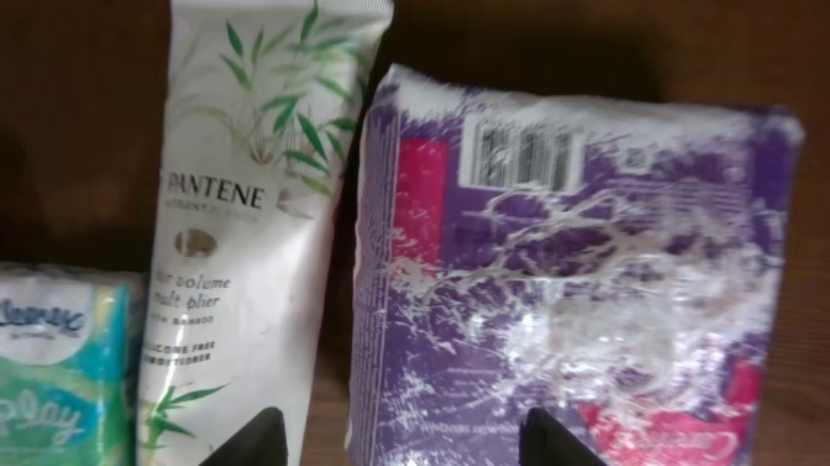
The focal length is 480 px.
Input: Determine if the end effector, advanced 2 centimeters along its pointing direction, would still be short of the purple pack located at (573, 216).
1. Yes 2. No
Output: 1. Yes
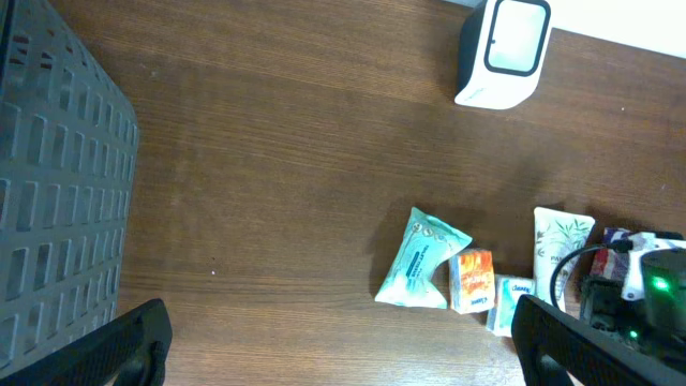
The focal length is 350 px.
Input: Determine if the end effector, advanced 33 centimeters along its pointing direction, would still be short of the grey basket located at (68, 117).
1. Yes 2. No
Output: 2. No
